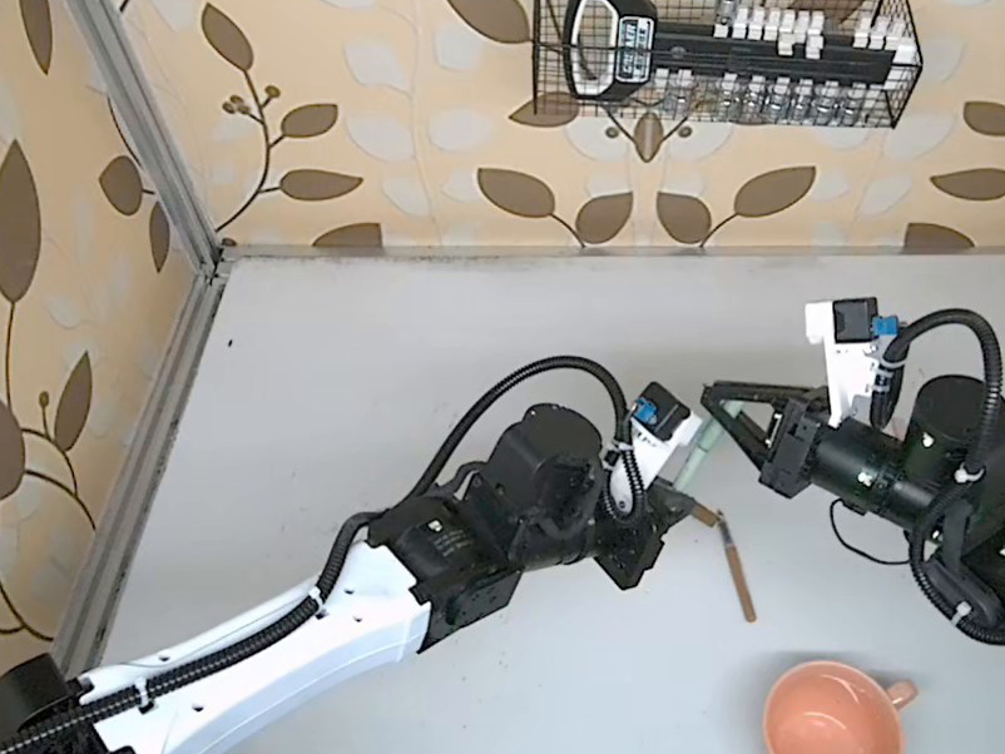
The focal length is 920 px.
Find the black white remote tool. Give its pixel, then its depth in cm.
(614, 41), 84.4 cm
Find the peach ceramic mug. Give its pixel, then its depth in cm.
(838, 729), 83.2 cm
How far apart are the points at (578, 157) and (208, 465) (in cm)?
56.7
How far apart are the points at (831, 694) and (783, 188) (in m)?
0.63
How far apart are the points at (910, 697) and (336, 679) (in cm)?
52.3
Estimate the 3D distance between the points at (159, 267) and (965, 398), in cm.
99.1
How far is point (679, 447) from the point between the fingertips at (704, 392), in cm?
7.0
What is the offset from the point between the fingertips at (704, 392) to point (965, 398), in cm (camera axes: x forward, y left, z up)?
-14.3, -14.8, 0.3
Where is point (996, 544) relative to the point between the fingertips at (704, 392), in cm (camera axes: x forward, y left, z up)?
-13.0, -17.4, -9.2
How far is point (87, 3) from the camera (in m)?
0.96
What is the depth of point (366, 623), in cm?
51.6
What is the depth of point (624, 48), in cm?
85.1
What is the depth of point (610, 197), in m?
1.18
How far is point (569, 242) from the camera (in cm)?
125.0
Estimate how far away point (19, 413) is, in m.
0.88
